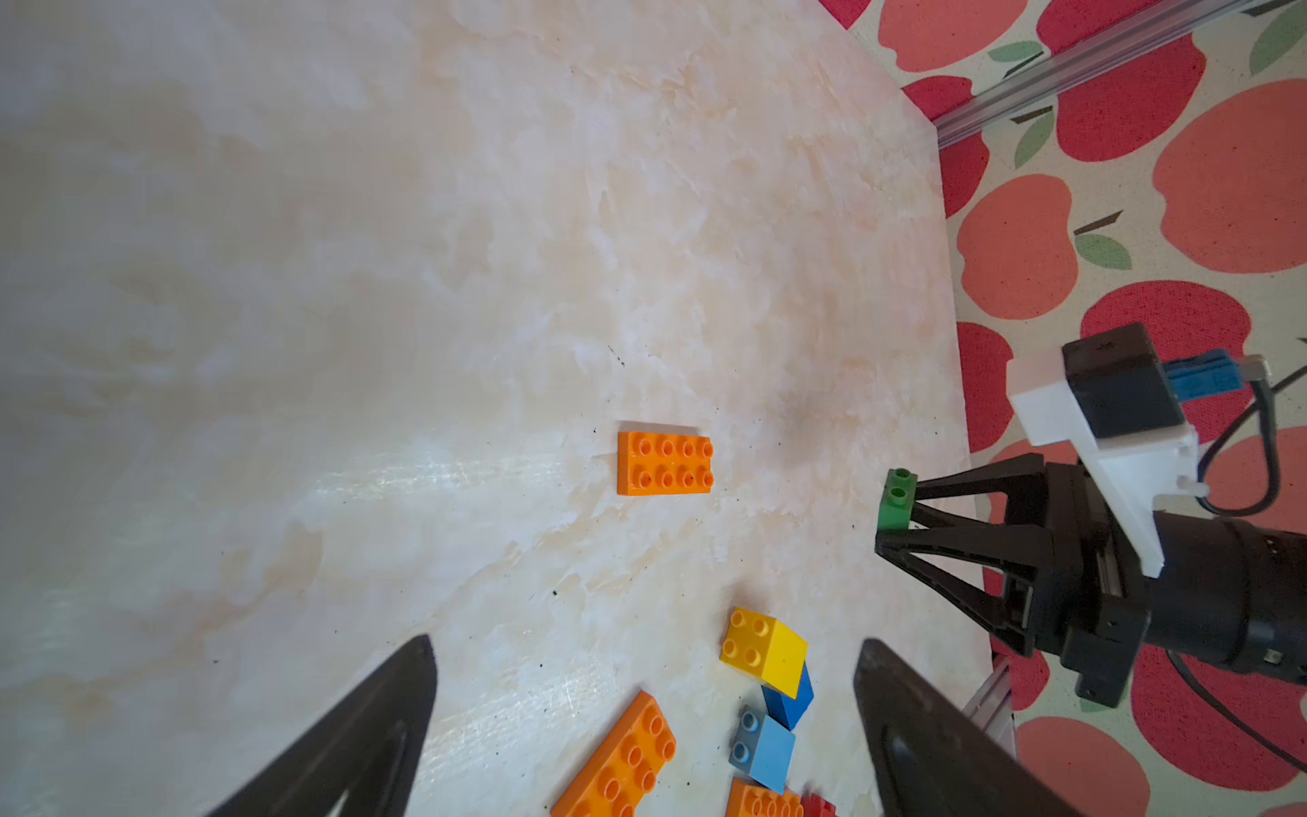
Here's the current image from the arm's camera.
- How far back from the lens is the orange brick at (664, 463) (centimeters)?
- 25.7cm
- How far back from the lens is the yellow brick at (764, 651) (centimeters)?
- 26.5cm
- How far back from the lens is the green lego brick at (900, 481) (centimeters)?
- 26.0cm
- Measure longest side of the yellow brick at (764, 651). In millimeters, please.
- 48mm
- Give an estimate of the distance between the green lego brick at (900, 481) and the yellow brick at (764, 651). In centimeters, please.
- 12.0cm
